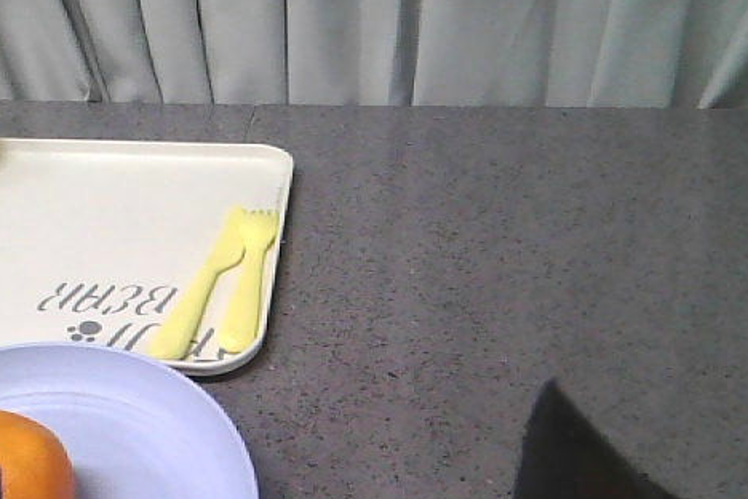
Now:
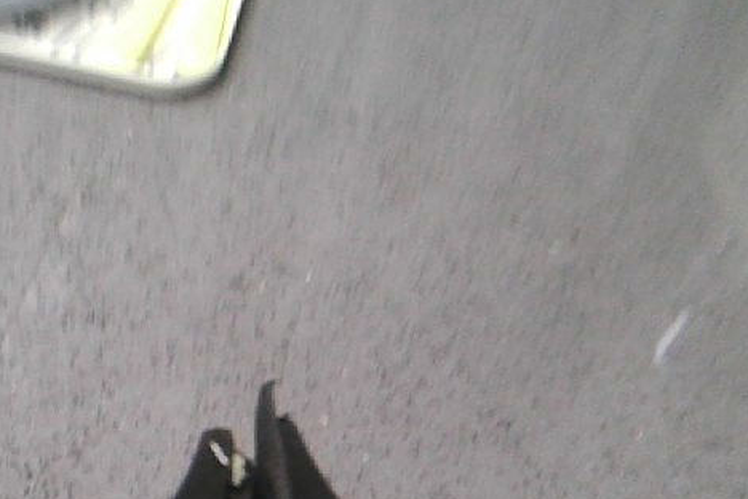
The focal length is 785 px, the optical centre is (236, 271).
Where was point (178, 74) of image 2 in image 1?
[222, 368]
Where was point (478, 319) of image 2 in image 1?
out of view
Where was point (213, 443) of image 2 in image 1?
on the gripper
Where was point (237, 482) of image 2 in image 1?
on the gripper
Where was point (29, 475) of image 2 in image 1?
out of view
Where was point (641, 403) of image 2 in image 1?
out of view
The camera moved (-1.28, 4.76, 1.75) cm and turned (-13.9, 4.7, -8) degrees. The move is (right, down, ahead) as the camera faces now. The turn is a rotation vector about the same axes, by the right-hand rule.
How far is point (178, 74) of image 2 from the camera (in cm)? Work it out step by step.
Same point in image 1: (222, 368)
Lens distortion: small
Corrected for the turn = (222, 368) rotated by (13.9, -4.7, 8) degrees = (157, 170)
Shift in y = 170 - 74 = 96 px
Pixels from centre = 170 - 271 = -101 px
Depth = (focal length * move down - pixels from centre * move ahead) / shift = (785 * 4.76 - (-101) * 1.75) / 96 = (3736.6 - (-176.75)) / 96 = 3913.35 / 96 = 40.8 cm
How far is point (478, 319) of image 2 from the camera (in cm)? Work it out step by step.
Same point in image 1: out of view, so can't triangulate
Depth ~ 33.7 cm
